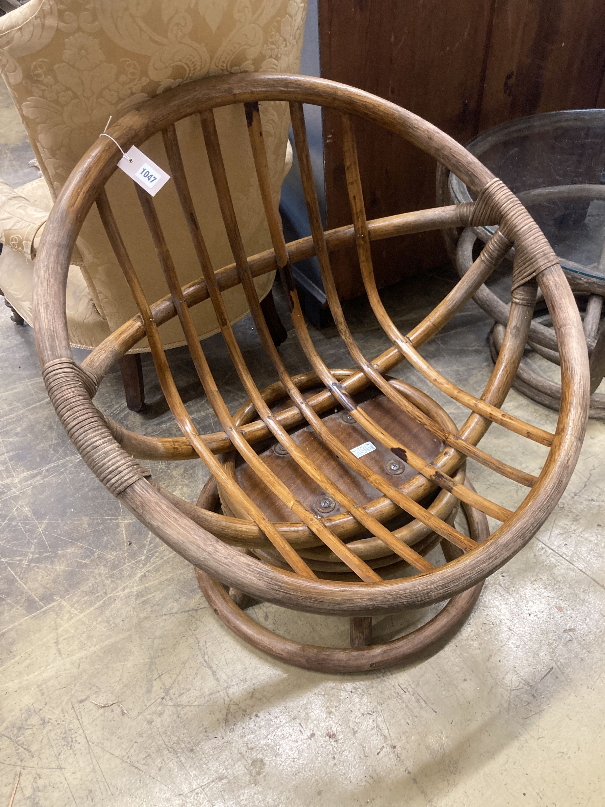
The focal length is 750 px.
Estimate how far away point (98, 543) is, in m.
1.55
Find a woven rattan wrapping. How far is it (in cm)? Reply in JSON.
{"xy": [89, 426], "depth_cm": 94.2}
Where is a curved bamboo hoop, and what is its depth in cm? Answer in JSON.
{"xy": [427, 478], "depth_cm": 120.3}
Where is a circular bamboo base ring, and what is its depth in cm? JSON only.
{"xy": [350, 657], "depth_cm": 129.8}
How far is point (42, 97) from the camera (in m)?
1.16
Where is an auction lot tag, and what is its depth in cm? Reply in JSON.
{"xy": [144, 170], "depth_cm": 111.9}
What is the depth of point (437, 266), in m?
2.19
